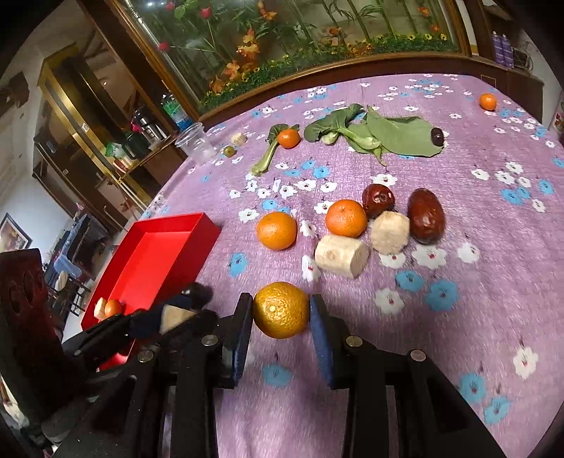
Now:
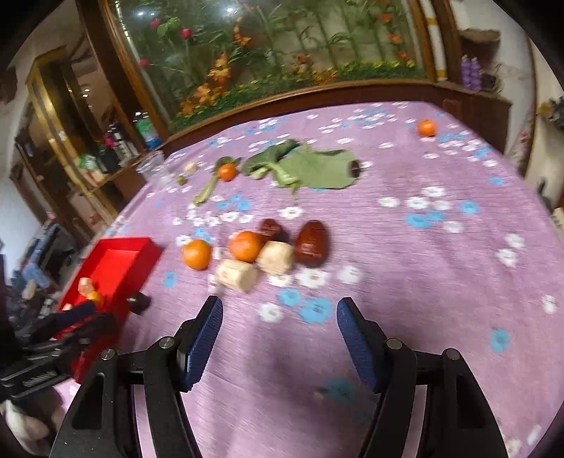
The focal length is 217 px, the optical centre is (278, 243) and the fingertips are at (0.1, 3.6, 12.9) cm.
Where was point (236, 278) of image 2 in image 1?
[350, 259]
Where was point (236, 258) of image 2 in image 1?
[336, 234]
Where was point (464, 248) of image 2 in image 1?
[551, 228]
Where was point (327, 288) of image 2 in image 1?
[448, 268]
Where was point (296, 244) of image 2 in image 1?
[410, 216]
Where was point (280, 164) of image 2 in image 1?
[351, 129]
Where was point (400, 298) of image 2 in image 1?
[514, 279]
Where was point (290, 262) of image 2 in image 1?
[408, 238]
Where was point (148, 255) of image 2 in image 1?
[205, 236]
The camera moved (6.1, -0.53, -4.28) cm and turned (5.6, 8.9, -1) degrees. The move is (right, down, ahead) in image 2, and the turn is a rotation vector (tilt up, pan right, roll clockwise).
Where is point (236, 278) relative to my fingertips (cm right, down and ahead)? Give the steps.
Match in image 1: (350, 259)
Lens distortion: small
Corrected for the turn = (350, 259) rotated by (-5.6, -8.9, 1) degrees = (314, 281)
Disparity in x = 314 - 236 = 78 px
Pixels from centre = 314 - 278 = 36 px
Depth = (focal length · move right - pixels from centre · move ahead) / disparity = (217 · 6.1 - 36 · (-4.28)) / 78 = (1323.7 - (-154.08)) / 78 = 1477.78 / 78 = 18.9 cm
Right of the camera = (x - centre x) · depth / focal length = (236 - 278) · 18.9 / 217 = -3.7 cm
Down from the camera = (y - centre y) · depth / focal length = (278 - 243) · 18.9 / 217 = 3.0 cm
Offset = (right, down, depth) - fingertips = (-3.7, 3.0, 18.9) - (0.1, 3.6, 12.9) = (-3.8, -0.6, 6.0) cm
Would the fingertips close on that exact spot? no
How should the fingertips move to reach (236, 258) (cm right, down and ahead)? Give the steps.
Match in image 1: (336, 234)
Lens distortion: small
Corrected for the turn = (336, 234) rotated by (-5.6, -8.9, 1) degrees = (301, 256)
Disparity in x = 301 - 236 = 65 px
Pixels from centre = 301 - 278 = 23 px
Depth = (focal length · move right - pixels from centre · move ahead) / disparity = (217 · 6.1 - 23 · (-4.28)) / 65 = (1323.7 - (-98.44)) / 65 = 1422.14 / 65 = 21.9 cm
Right of the camera = (x - centre x) · depth / focal length = (236 - 278) · 21.9 / 217 = -4.2 cm
Down from the camera = (y - centre y) · depth / focal length = (258 - 243) · 21.9 / 217 = 1.5 cm
Offset = (right, down, depth) - fingertips = (-4.2, 1.5, 21.9) - (0.1, 3.6, 12.9) = (-4.3, -2.1, 9.0) cm
Would the fingertips close on that exact spot? no
